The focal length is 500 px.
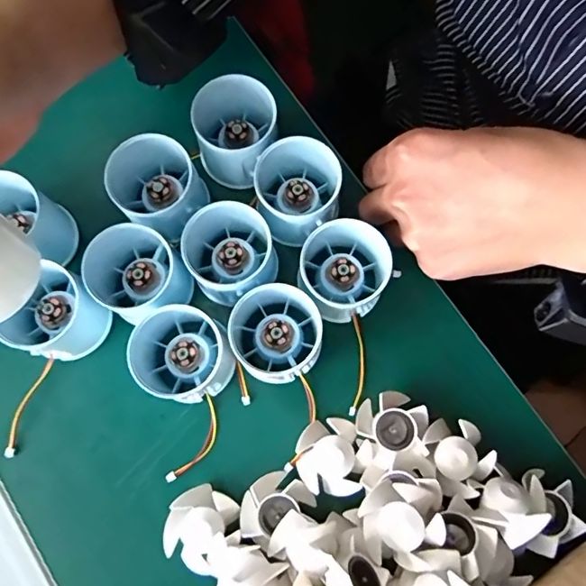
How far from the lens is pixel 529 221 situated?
248 mm

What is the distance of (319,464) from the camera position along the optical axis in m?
0.297

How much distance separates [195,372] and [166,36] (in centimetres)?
18.2

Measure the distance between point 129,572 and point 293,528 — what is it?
10.5 cm

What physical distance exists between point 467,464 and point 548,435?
6.2cm

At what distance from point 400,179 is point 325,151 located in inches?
1.95

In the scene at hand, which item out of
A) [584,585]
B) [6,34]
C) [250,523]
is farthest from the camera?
[250,523]

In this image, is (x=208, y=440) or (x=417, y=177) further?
(x=208, y=440)

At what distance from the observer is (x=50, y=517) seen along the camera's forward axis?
0.308 m

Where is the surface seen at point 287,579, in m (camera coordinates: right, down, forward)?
(-0.003, 0.155, 0.273)

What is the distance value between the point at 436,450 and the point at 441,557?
57mm

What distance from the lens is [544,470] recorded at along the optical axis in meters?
0.305

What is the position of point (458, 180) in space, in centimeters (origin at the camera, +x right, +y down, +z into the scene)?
(8.6, -5.9, 26.2)

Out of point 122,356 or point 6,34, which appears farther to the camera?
point 122,356

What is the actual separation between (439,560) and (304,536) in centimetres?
7.2

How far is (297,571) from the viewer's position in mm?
273

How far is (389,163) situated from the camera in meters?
0.290

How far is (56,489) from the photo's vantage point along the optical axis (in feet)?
1.012

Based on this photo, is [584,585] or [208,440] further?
[208,440]

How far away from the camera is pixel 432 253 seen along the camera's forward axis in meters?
0.278

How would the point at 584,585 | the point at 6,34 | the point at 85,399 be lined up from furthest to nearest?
the point at 85,399, the point at 584,585, the point at 6,34

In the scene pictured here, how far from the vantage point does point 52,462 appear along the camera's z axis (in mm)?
311

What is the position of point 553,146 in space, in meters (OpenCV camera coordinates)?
(0.129, -0.072, 0.249)
